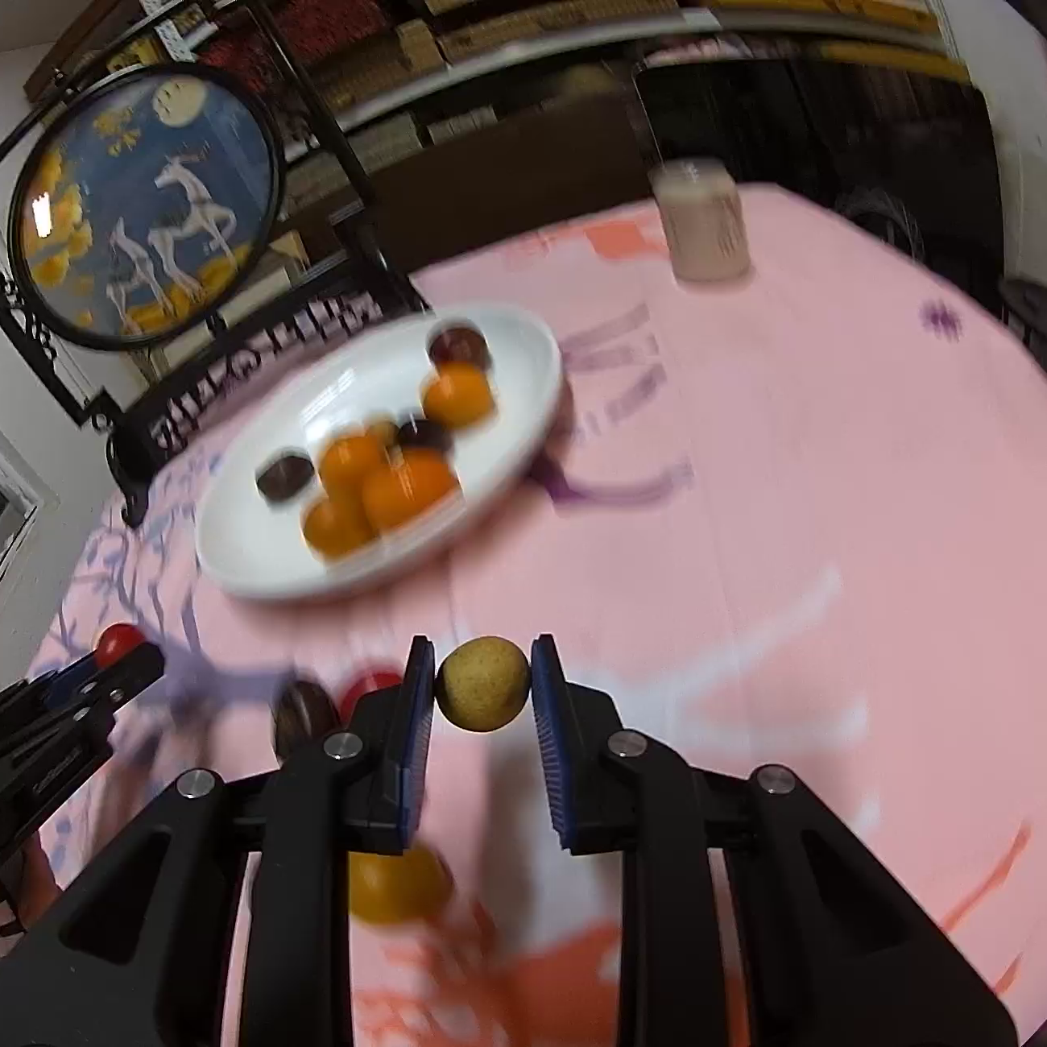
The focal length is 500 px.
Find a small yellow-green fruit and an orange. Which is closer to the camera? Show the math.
Small yellow-green fruit: pixel (482, 689), depth ~ 11.1 cm
Orange: pixel (454, 398), depth ~ 27.0 cm
Compare the depths: 11.1 < 27.0
Closer: small yellow-green fruit
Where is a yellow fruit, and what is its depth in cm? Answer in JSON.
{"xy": [392, 888], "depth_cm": 11.8}
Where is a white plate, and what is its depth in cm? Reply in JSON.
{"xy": [253, 550], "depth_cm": 28.6}
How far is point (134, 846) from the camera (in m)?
0.047
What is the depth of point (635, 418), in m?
0.248
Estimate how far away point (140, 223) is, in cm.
32.1
